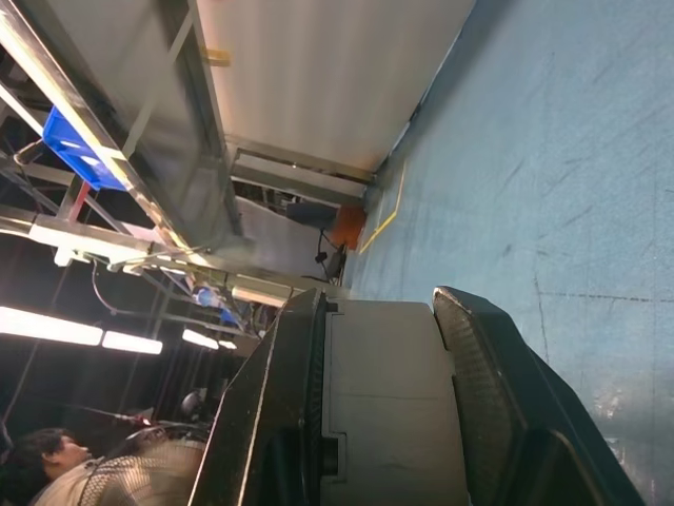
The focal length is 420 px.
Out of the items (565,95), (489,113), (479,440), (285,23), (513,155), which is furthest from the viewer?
(285,23)

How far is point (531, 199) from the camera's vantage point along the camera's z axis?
0.942 feet

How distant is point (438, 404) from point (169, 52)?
67.5 centimetres

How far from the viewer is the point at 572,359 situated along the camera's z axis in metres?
0.204

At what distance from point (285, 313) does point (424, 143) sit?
645mm

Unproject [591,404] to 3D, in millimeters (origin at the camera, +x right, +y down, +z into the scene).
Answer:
(116, 67, 185)

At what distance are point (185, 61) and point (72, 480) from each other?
106.1cm

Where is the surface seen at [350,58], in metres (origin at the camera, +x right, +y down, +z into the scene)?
(0.032, -0.359, 0.757)

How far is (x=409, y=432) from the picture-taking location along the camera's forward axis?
0.228 feet

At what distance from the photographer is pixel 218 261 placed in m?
1.049

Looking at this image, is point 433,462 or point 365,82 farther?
point 365,82

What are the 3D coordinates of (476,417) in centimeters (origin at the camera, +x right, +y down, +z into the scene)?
(2.3, 2.6, 6.5)

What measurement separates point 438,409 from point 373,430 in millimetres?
12

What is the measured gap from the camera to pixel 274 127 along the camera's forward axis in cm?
96.2

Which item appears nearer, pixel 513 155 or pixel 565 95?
pixel 565 95

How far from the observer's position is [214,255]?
3.419 feet

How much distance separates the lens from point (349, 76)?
794mm

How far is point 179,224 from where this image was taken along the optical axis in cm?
87.8

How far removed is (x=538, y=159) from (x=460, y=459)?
0.276 m

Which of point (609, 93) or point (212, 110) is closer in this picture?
point (609, 93)

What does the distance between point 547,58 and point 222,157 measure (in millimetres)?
829

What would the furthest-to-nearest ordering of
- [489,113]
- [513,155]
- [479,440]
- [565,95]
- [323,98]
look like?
[323,98], [489,113], [513,155], [565,95], [479,440]

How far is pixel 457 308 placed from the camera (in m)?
0.080
